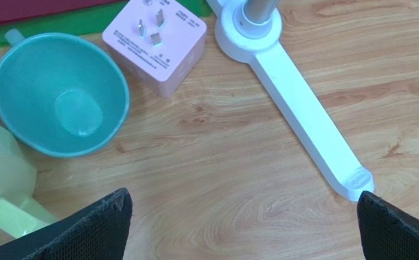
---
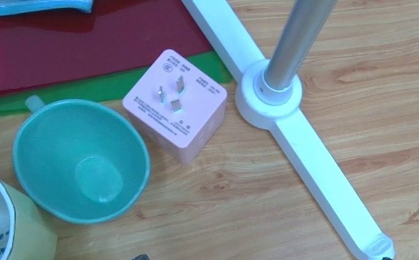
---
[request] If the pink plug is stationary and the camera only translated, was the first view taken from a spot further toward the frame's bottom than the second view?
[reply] yes
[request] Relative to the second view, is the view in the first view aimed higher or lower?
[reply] lower
